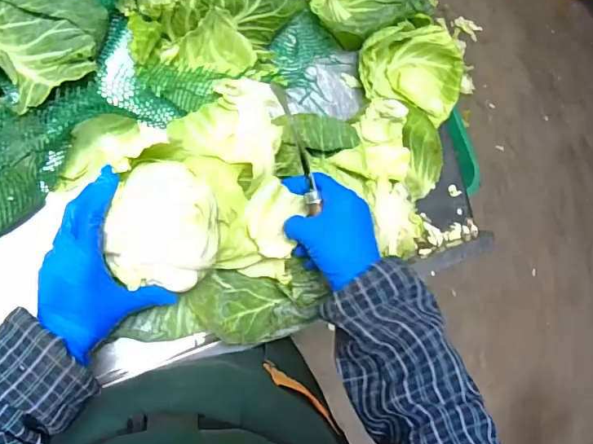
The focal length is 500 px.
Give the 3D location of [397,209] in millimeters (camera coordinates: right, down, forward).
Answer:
(106, -16, 520)

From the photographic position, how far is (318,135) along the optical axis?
0.534m

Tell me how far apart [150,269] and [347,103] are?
1.018ft

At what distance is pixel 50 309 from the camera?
36.9 centimetres

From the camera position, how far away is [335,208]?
464 mm

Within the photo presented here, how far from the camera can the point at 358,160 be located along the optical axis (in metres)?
0.539

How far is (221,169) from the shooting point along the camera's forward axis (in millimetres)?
483

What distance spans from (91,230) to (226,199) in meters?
0.136

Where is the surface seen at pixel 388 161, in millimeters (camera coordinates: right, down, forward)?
(103, -70, 556)

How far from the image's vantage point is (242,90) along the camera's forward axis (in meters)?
0.496

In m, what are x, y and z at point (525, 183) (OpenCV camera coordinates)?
(0.835, -0.178, 1.691)

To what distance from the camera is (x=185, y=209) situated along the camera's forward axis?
40.3 centimetres

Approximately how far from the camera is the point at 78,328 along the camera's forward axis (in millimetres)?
368

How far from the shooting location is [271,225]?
19.01 inches
